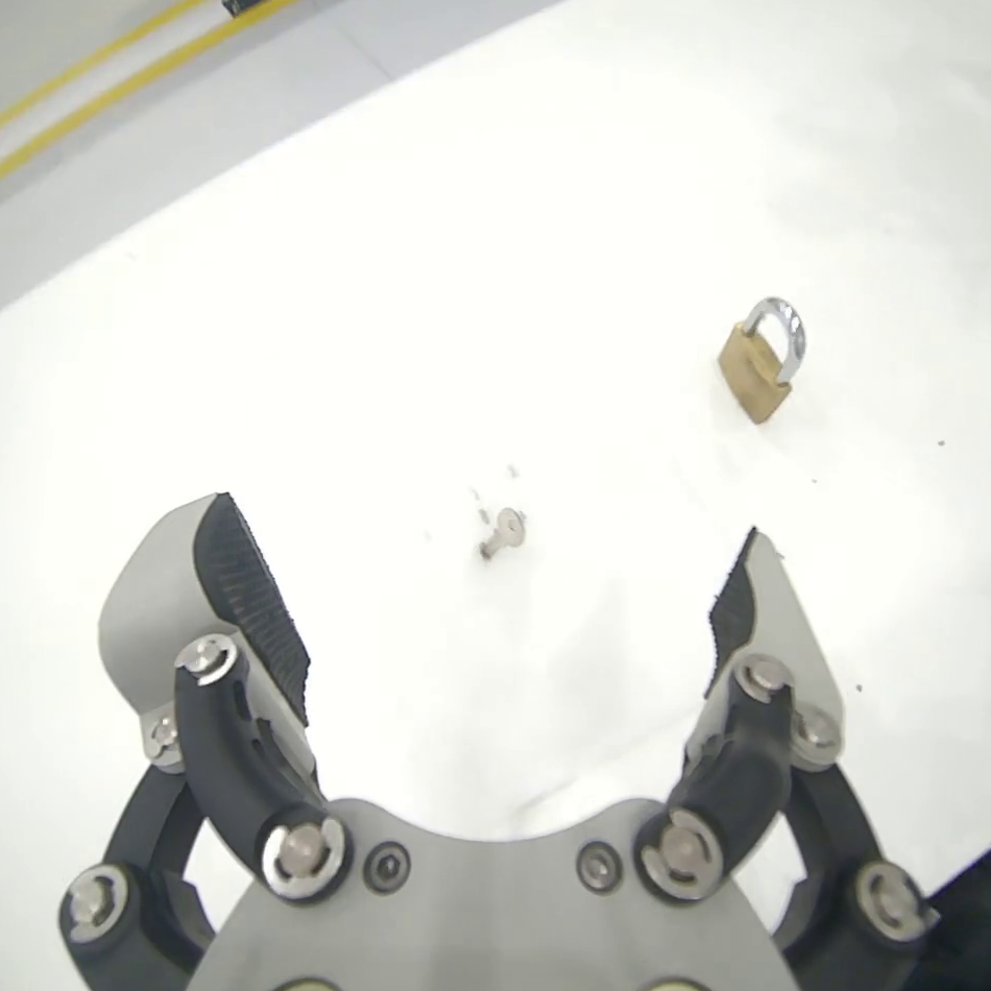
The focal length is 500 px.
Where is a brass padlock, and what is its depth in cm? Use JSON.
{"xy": [757, 379], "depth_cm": 24.6}
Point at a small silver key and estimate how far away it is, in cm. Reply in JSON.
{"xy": [507, 524], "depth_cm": 25.8}
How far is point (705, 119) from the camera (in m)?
0.327
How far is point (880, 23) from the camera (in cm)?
33.9
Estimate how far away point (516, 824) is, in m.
0.220
